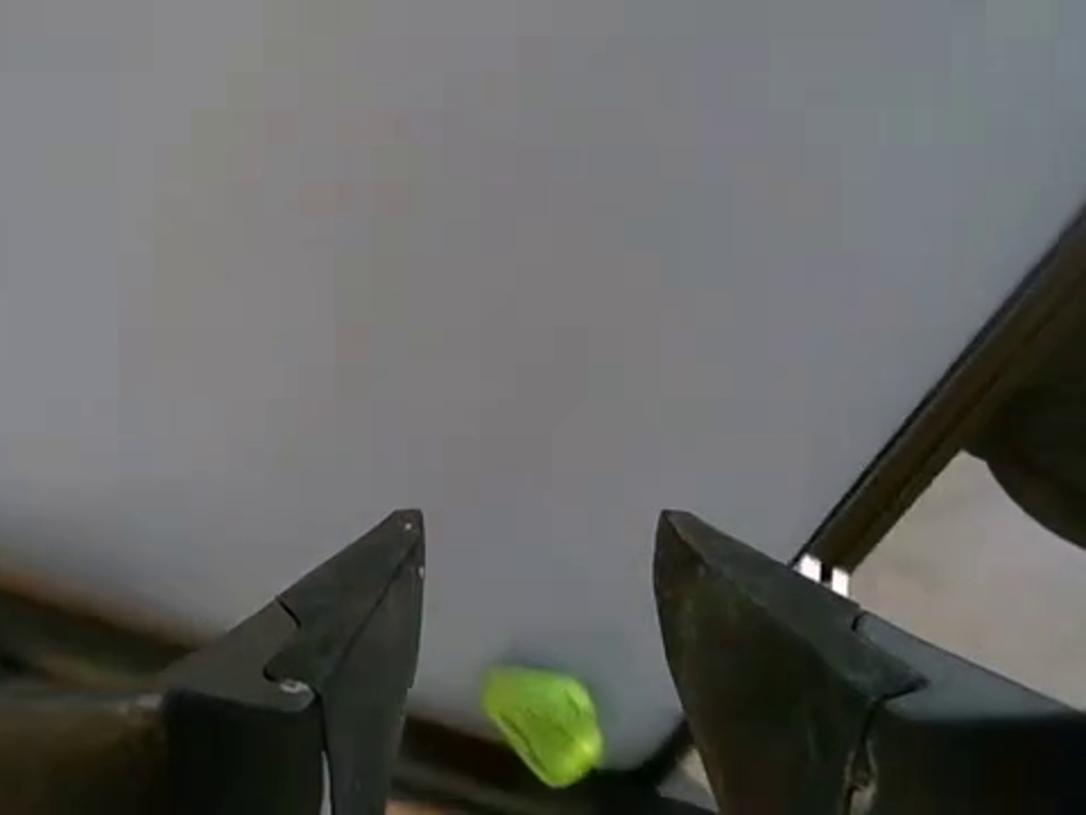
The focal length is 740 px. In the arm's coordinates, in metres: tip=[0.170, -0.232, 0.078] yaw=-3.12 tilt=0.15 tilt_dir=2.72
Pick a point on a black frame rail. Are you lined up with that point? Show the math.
Black frame rail: at (987, 388)
Where the gripper would land: (443, 350)
Gap right in the picture ≈ 0.154 m
Gap up in the picture ≈ -0.014 m
Picture right, in the arm's axes = (cos(yaw), sin(yaw)) = (cos(-3.12), sin(-3.12)) = (-1.000, -0.022)
Picture up, in the arm's axes = (-sin(yaw), cos(yaw)) = (0.022, -1.000)
Move = gap right * picture right + gap up * picture up = 0.154 * (-1.000, -0.022) + (-0.014) * (0.022, -1.000) = (-0.154, 0.011) m
Goal = tip + move = (0.170, -0.232) + (-0.154, 0.011) = (0.016, -0.221) m
Distance to move = sqrt((-0.154)^2 + 0.011^2) = 0.154 m
Lined up (within 0.02 m)? 0.154 >= 0.02, so no
